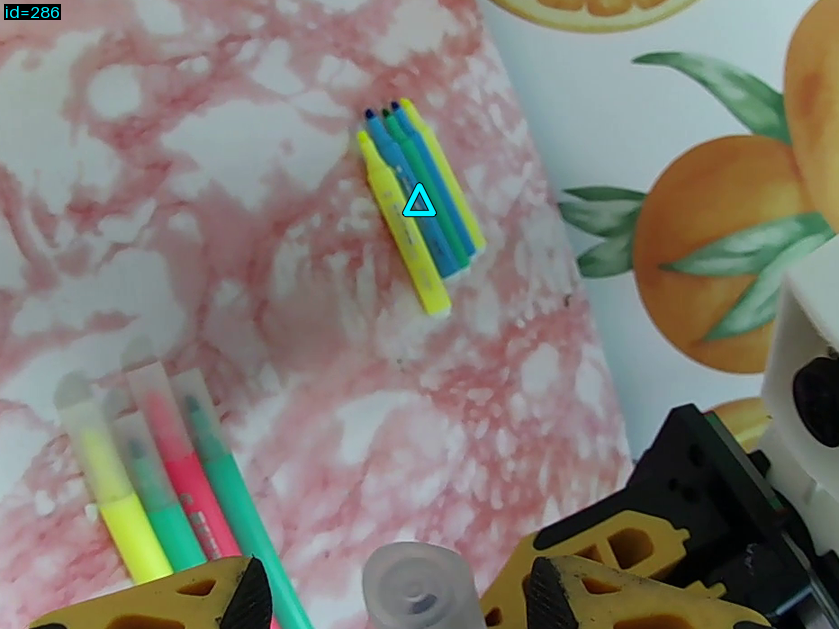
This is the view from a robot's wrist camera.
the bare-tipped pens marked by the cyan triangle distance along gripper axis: 299 mm
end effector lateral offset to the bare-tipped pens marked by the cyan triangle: Right 33 mm
